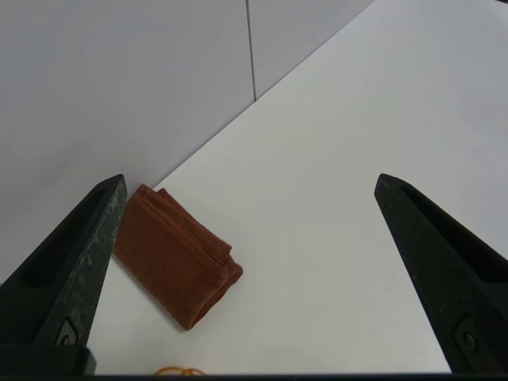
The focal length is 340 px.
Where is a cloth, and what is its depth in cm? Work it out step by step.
Location: (172, 260)
Opposite edges: (140, 284), (199, 223)
Apparent size = √((199 - 140)² + (284 - 223)²) = 85 px
True size ≈ 9.4 cm
Depth = focal length × true size / apparent size = 340 × 9.4 / 85 = 37.6 cm
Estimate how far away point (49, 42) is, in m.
0.255
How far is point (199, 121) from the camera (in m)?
0.451
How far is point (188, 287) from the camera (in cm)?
35.9
